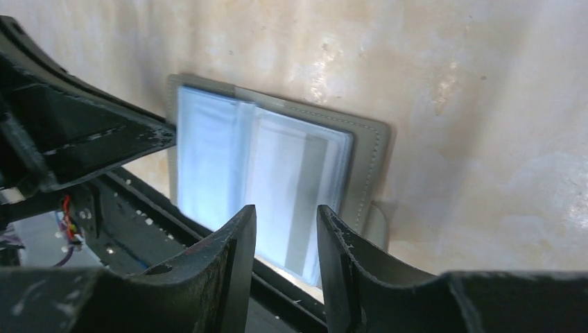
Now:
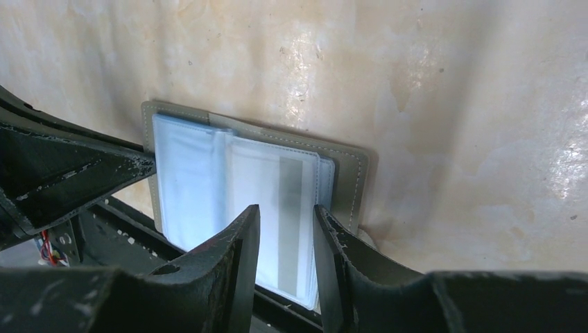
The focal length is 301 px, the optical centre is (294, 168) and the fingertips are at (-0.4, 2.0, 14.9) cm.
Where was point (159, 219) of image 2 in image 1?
[175, 194]
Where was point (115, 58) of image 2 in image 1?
[157, 43]
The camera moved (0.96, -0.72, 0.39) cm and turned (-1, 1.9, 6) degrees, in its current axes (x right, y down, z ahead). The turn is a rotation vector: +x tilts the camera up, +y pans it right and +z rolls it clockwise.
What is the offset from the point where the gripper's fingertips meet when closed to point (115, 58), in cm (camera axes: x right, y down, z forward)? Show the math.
In image 1: (157, 43)
Lens distortion: small
Without the rotation = (157, 43) rotated by (1, -1.9, -6) degrees = (131, 51)
Shift in x = 131 − 115 = 16 px
Pixels from centre = 131 − 294 = -163 px
Depth = (focal length × move right − pixels from centre × move ahead) ÷ shift = (301 × 0.96 − (-163) × 0.39) ÷ 16 = (288.96 − (-63.57)) ÷ 16 = 352.53 ÷ 16 = 22.0 cm
Right of the camera ≈ -13.2 cm
Down from the camera ≈ -8.2 cm
Offset = (right, down, depth) − fingertips = (-13.2, -8.2, 22.0) − (-0.4, 2.0, 14.9) = (-12.8, -10.2, 7.1) cm
Between the fingers? no
